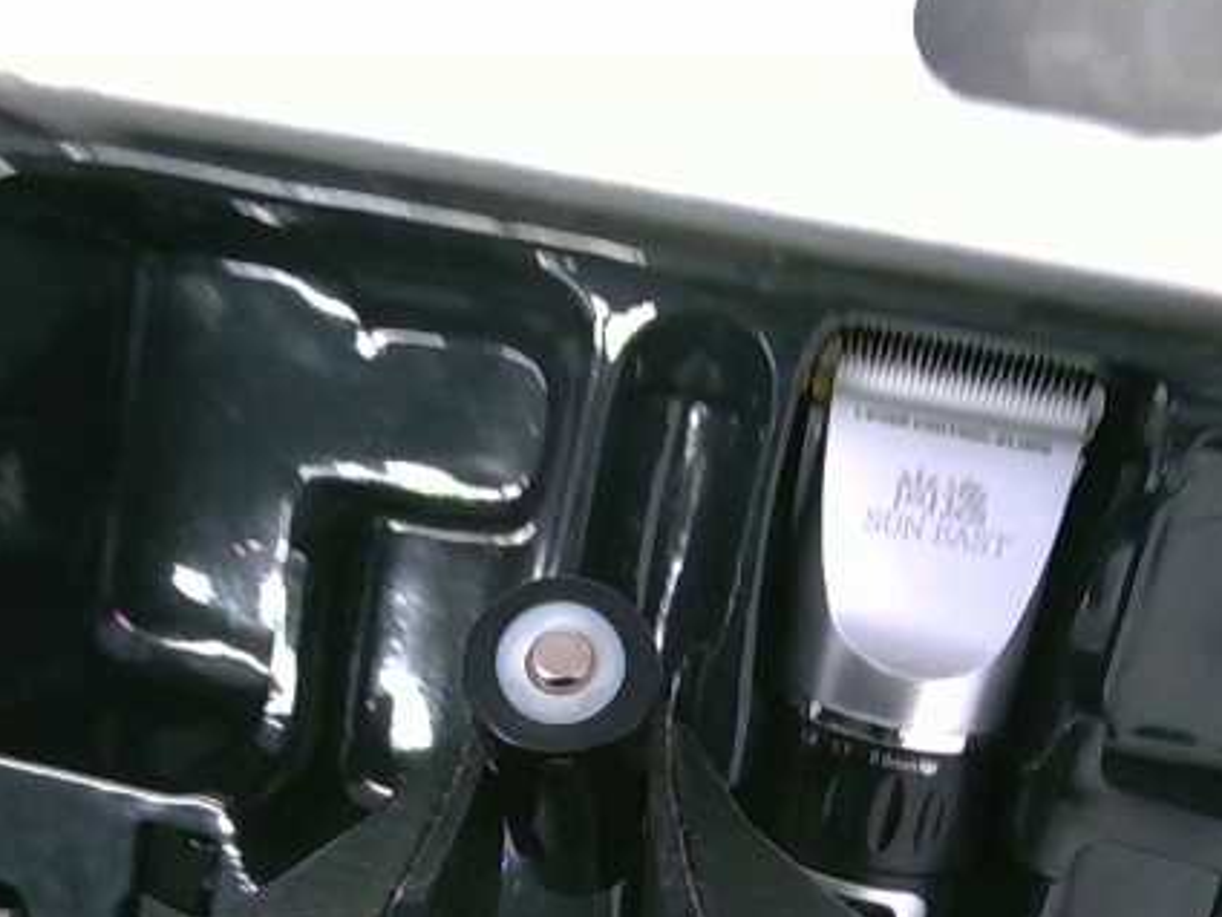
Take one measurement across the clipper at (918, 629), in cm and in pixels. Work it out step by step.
True size ≈ 3.4 cm
Edges: (796, 593), (1020, 659)
Size in the image = √((1020 - 796)² + (659 - 593)²) = 234 px
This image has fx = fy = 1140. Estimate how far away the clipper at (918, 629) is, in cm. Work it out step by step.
Distance = focal length × true size / size in the image = 1140 × 3.4 / 234 = 16.6 cm
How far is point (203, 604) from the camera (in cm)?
21.9
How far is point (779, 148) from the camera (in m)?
0.147
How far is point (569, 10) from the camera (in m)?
0.148
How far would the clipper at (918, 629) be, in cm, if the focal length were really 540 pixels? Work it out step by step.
Distance = focal length × true size / size in the image = 540 × 3.4 / 234 = 7.8 cm
